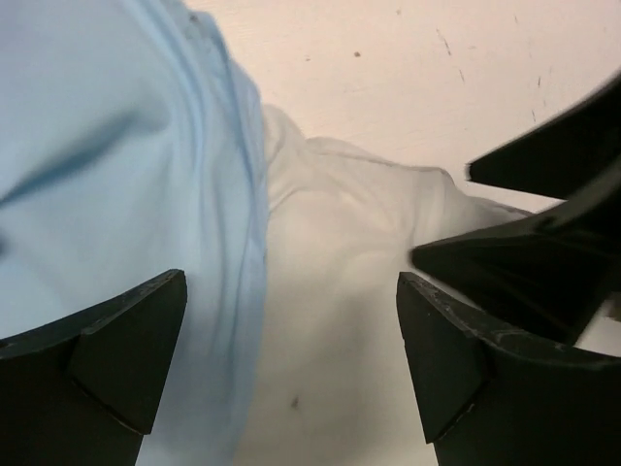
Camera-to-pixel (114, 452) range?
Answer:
4 inches
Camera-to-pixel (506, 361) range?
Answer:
3 inches
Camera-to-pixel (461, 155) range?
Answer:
17 inches
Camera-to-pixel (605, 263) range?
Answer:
5 inches
